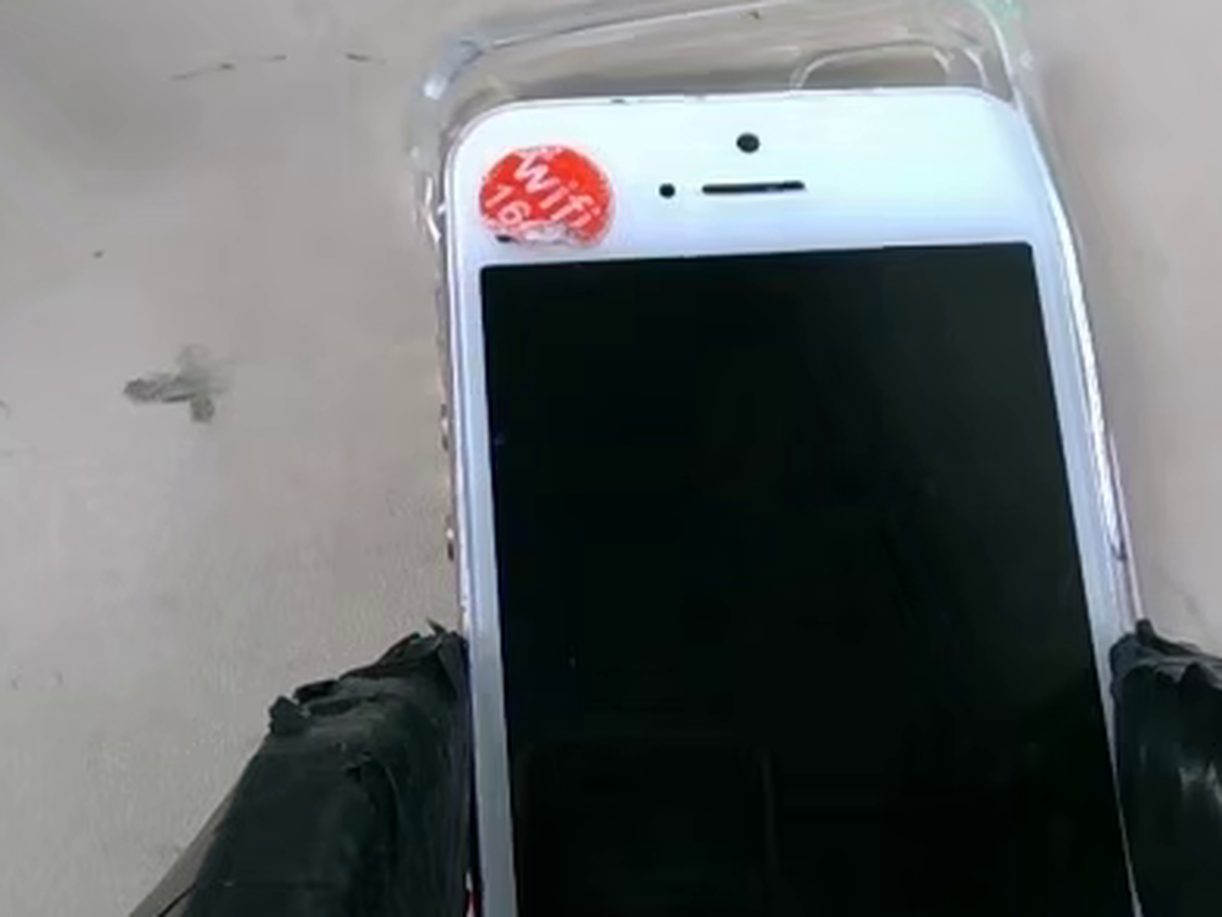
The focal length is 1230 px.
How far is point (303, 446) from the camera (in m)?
0.113
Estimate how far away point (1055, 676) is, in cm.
9.9
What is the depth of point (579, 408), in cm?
10.3
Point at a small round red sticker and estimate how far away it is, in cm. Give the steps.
Pixel: (545, 194)
Edges: (480, 194), (611, 194)
Size in the image = 611 - 480 = 131 px
Real size ≈ 1.1 cm
Depth = focal length × real size / size in the image = 1230 × 1.1 / 131 = 10.3 cm
